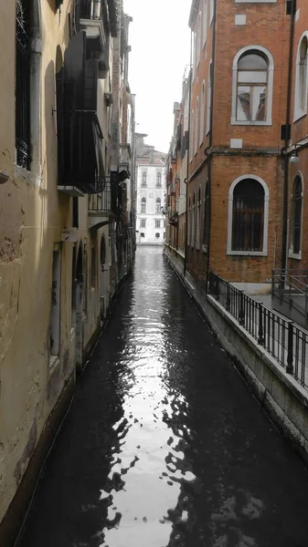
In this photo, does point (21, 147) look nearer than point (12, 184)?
No

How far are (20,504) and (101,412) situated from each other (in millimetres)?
3477

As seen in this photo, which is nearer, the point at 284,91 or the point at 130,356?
the point at 130,356

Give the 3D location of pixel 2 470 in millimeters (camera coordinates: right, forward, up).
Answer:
(-1300, 4500, -1696)

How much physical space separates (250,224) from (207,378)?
778cm

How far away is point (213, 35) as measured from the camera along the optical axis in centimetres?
1686

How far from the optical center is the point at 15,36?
205 inches

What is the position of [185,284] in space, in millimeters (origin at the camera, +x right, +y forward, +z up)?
(1576, 26641, -580)

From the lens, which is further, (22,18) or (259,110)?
(259,110)

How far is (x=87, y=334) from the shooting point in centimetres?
1156

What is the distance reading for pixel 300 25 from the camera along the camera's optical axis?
15.5m

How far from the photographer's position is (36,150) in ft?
19.9

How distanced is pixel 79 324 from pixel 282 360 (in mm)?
4143

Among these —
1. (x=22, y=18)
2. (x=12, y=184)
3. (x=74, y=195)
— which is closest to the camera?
(x=12, y=184)

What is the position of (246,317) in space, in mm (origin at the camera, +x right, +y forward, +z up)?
(1972, 11219, -947)

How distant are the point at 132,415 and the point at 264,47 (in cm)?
1280

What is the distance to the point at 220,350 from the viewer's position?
43.0 feet

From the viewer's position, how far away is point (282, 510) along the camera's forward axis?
5723mm

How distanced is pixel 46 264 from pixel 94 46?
17.9 ft

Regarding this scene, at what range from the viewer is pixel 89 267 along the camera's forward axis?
12.2 m

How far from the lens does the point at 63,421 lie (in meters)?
8.17

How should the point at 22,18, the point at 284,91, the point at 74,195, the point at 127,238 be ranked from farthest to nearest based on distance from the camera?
1. the point at 127,238
2. the point at 284,91
3. the point at 74,195
4. the point at 22,18

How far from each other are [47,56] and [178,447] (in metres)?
5.51
